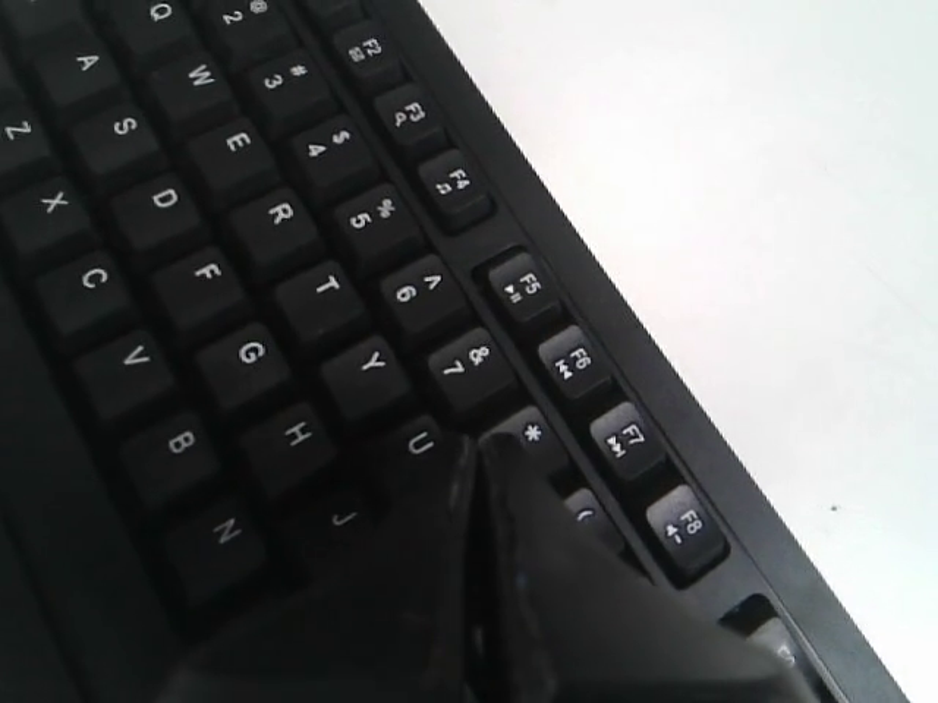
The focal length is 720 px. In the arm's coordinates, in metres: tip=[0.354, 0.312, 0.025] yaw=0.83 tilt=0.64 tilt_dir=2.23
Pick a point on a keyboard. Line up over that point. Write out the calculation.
Keyboard: pixel (290, 264)
Spot straight below the gripper: (462, 524)
Error right in the image: about -0.036 m
Error up in the image: about 0.051 m
Image right, in the arm's axes = (cos(yaw), sin(yaw)) = (cos(0.83), sin(0.83)) = (0.675, 0.738)
Image up, in the arm's axes = (-sin(yaw), cos(yaw)) = (-0.738, 0.675)
Move = error right * image right + error up * image up = -0.036 * (0.675, 0.738) + 0.051 * (-0.738, 0.675) = (-0.062, 0.008) m
Goal = tip + move = (0.354, 0.312) + (-0.062, 0.008) = (0.292, 0.320) m
Length of the move = sqrt((-0.062)^2 + 0.008^2) = 0.063 m
Lined up to begin with (within 0.02 m)? 0.063 >= 0.02, so no
